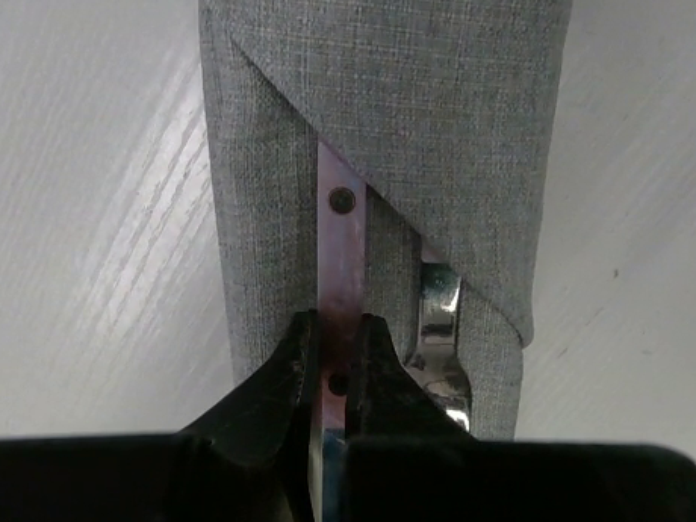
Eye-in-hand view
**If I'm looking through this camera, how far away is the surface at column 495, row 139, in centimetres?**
14

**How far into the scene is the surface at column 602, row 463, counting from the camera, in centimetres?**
3

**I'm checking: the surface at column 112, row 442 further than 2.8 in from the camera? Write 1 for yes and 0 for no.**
0

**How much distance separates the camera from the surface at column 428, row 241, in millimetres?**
153

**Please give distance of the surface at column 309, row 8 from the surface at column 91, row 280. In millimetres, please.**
102

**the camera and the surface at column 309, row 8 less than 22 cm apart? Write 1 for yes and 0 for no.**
1

